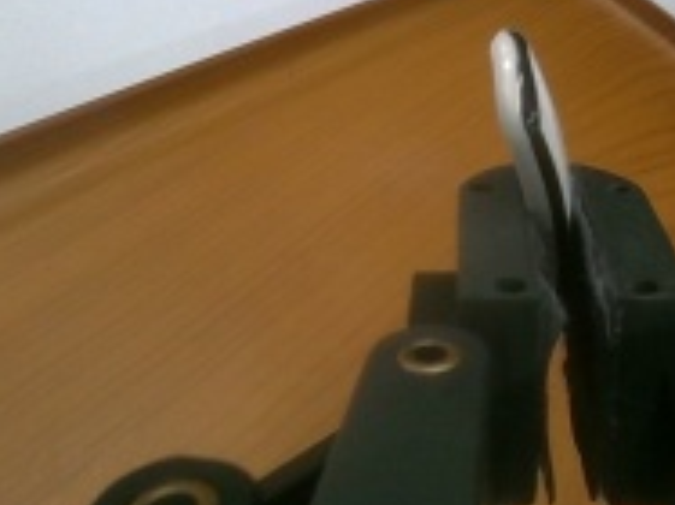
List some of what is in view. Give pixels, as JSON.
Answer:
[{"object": "handle", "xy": [532, 120]}]

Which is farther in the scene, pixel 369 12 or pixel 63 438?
pixel 369 12

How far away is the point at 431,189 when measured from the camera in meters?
0.25

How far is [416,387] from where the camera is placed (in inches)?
2.67

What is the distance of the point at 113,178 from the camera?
0.22m

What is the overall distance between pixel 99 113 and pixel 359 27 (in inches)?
4.19

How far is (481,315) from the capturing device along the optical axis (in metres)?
0.08

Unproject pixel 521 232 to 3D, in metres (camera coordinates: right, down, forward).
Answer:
(0.021, -0.002, 0.089)

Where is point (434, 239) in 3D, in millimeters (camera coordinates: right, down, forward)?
(30, -4, 236)

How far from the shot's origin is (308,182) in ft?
0.78

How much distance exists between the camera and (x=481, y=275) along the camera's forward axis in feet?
0.27

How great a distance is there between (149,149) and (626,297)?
0.18 meters

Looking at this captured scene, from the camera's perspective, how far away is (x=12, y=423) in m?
0.17

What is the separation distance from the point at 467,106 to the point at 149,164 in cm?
11.7

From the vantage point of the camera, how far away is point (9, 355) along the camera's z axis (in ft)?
0.60

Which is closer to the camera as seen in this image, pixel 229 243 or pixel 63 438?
pixel 63 438

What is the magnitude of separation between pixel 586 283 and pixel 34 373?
0.443 ft

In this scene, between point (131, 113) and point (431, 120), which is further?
point (431, 120)
